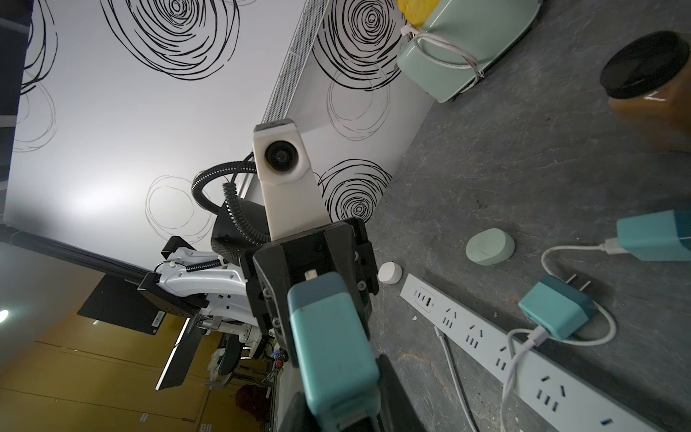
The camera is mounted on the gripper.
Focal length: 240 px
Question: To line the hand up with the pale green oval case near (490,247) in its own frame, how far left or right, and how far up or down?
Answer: right by 21.3 cm, down by 11.2 cm

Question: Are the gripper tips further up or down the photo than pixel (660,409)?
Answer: up

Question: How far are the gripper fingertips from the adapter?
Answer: approximately 1.4 cm

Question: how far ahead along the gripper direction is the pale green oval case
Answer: approximately 23.9 cm

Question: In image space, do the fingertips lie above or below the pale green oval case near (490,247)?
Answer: below

